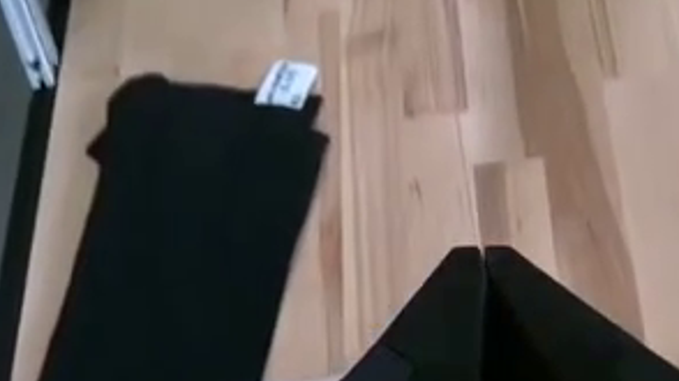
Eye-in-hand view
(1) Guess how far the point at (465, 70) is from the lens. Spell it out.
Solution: Fifty-one centimetres
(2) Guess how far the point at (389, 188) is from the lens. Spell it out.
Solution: Forty-nine centimetres
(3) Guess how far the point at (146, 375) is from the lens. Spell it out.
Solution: Forty-eight centimetres
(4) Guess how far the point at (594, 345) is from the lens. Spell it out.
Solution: Seven centimetres
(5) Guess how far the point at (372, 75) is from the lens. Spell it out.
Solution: Fifty-three centimetres
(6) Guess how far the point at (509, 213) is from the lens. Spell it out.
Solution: Forty-six centimetres
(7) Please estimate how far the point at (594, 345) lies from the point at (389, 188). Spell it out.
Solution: Forty-two centimetres
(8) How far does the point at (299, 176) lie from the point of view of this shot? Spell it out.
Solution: Fifty-one centimetres
